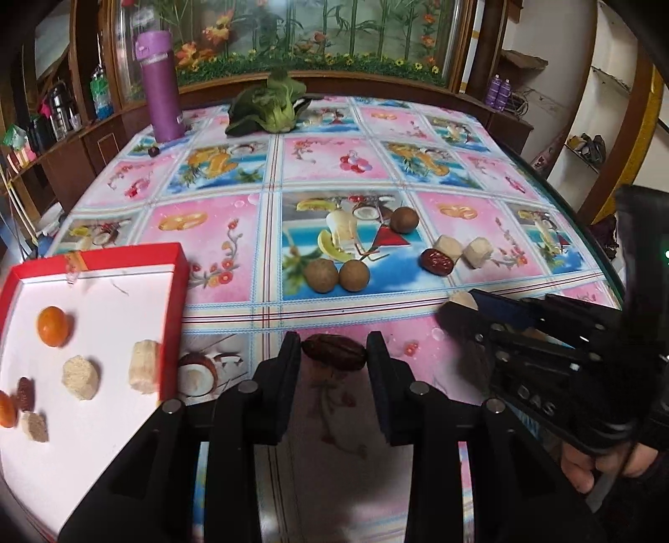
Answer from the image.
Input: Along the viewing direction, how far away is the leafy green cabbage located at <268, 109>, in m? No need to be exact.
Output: 0.31 metres.
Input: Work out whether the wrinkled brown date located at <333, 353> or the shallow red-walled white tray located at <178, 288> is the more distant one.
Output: The shallow red-walled white tray.
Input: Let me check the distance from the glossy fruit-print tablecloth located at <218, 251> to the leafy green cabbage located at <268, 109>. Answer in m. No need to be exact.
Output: 0.25 metres.
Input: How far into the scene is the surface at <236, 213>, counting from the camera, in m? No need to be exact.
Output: 0.23 metres.
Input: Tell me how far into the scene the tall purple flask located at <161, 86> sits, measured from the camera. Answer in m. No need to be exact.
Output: 0.27 metres.
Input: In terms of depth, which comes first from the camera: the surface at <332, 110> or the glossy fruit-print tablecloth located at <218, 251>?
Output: The glossy fruit-print tablecloth located at <218, 251>.
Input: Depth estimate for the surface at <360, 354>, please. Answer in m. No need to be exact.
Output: 0.11 metres.
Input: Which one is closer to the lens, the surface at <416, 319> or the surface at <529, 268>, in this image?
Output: The surface at <416, 319>.
